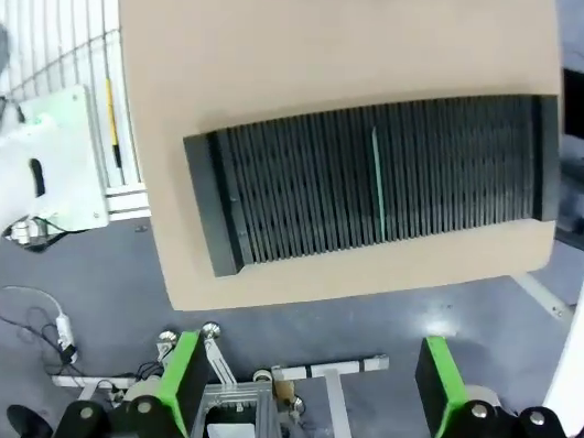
**Question:** i need the depth for the surface at <52, 206>
No need to be exact.
**Answer:** Around 559 mm.

**Question:** The surface at <263, 352> — depth? No need to be exact.
**Answer:** Depth: 1628 mm.

**Question:** The surface at <127, 63> — depth? No need to be exact.
**Answer:** About 447 mm.

**Question:** how far away is the surface at <108, 201> from the surface at <107, 371>
No need to be exact.
**Answer:** It's about 1394 mm.

**Question:** I want to know how far the surface at <107, 371> is from the camera. No need to be exact.
**Answer:** About 1658 mm.

**Question:** The surface at <108, 201> — depth? No need to be exact.
**Answer:** 640 mm or so.

